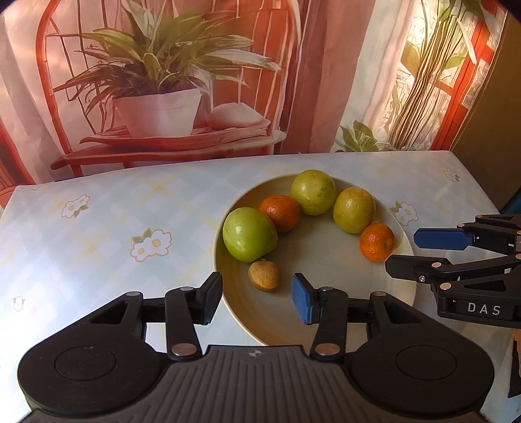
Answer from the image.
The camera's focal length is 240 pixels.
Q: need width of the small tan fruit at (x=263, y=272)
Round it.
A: about 1 in
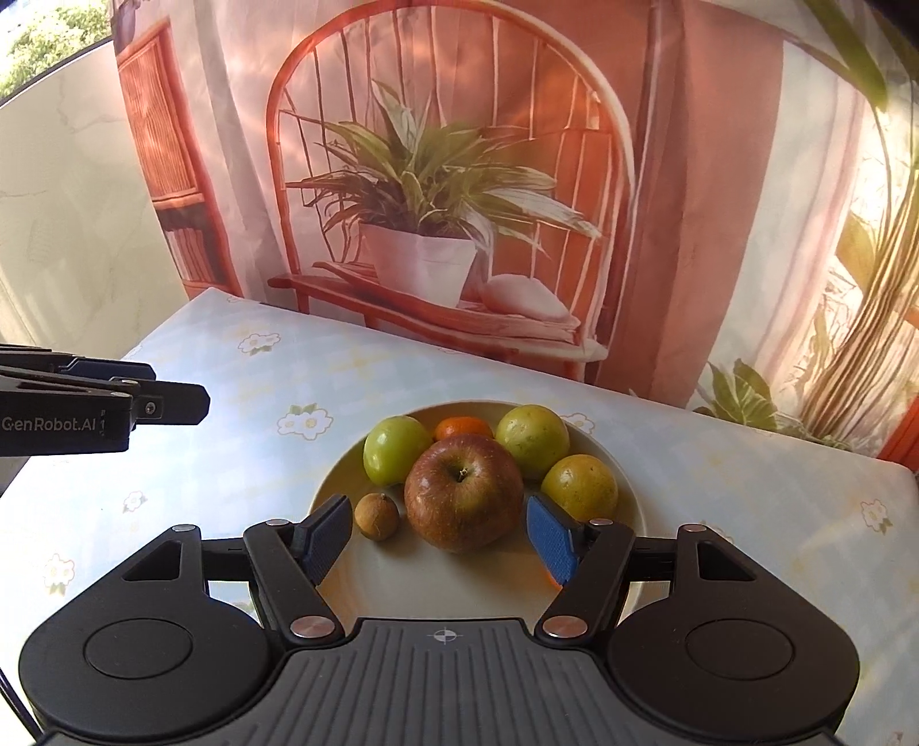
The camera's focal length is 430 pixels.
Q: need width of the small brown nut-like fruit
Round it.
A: about 1 in
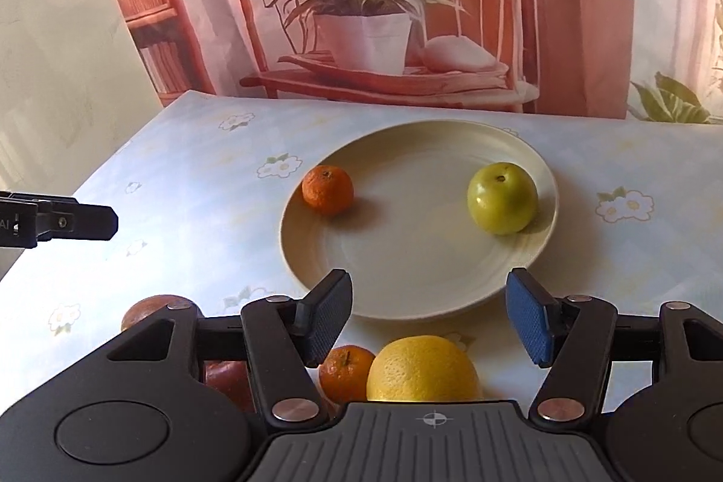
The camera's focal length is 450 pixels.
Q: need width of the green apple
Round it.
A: about 2 in
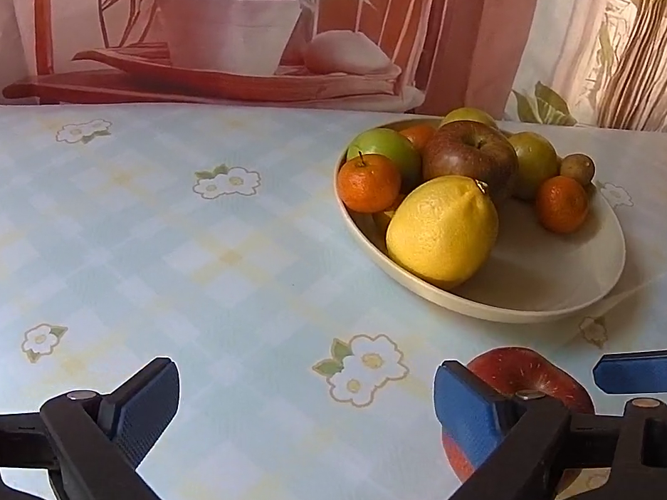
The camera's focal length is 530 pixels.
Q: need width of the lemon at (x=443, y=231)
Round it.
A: about 2 in
